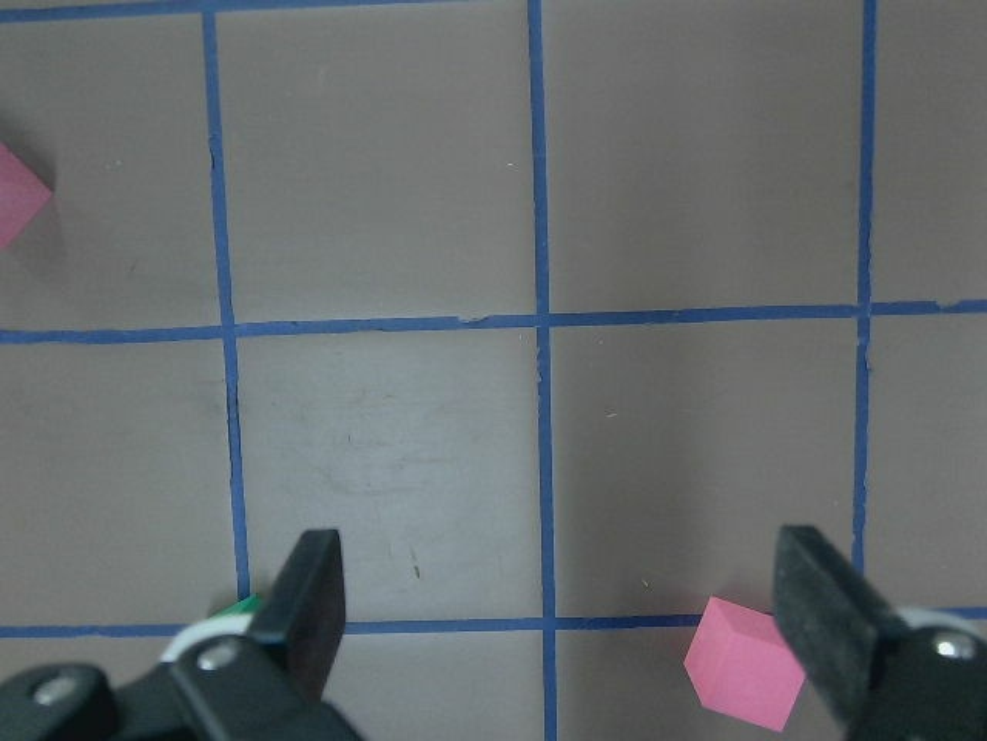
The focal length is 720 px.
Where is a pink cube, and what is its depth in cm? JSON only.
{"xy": [745, 672], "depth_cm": 50.1}
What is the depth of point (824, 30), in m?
0.517
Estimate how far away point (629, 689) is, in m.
0.566
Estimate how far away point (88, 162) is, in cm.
53.3
